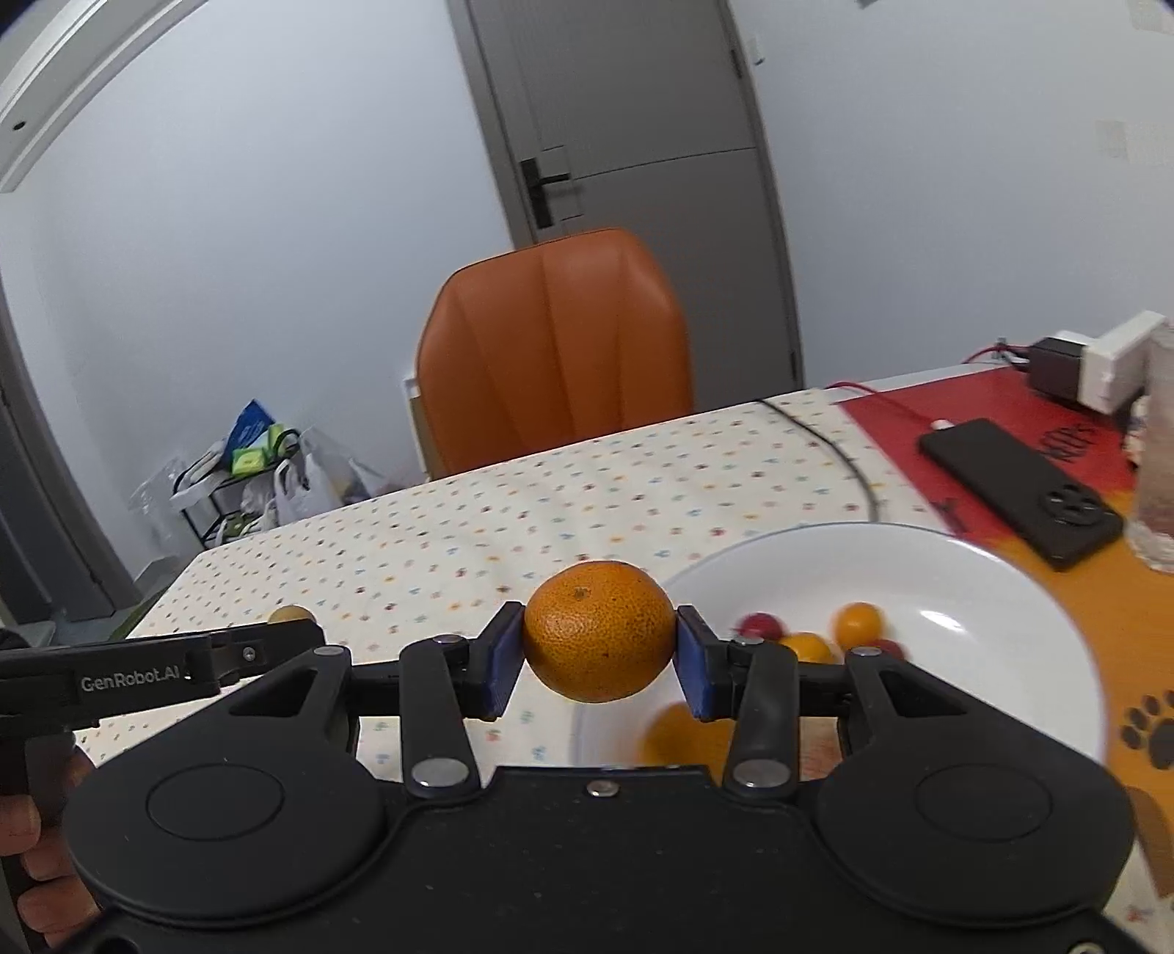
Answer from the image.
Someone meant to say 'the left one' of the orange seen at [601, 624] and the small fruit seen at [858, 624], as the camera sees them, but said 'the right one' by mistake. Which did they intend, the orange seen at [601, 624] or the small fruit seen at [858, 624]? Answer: The orange.
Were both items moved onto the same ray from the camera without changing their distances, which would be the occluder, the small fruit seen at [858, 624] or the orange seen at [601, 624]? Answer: The orange.
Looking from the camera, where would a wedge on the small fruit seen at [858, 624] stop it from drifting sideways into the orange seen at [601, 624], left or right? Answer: Left.
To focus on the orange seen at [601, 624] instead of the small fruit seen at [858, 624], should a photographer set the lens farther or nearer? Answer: Nearer.
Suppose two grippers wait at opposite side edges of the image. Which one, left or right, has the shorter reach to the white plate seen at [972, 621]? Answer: Right.
